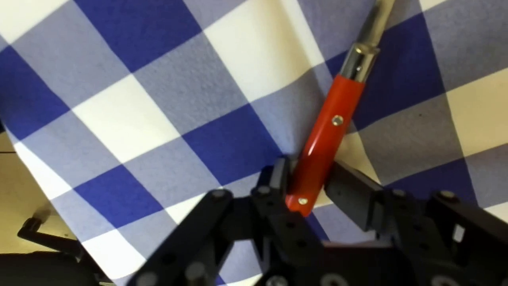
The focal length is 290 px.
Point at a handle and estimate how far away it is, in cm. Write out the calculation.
Location: (334, 117)
Opposite edges: (308, 138), (336, 150)
Size in pixels = sqrt((336 - 308)**2 + (150 - 138)**2) = 30 px
True size ~ 1.6 cm
Distance from the camera = focal length * true size / size in pixels = 290 * 1.6 / 30 = 15.5 cm
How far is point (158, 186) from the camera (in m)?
0.187
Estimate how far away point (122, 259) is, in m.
0.224
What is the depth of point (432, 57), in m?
0.137
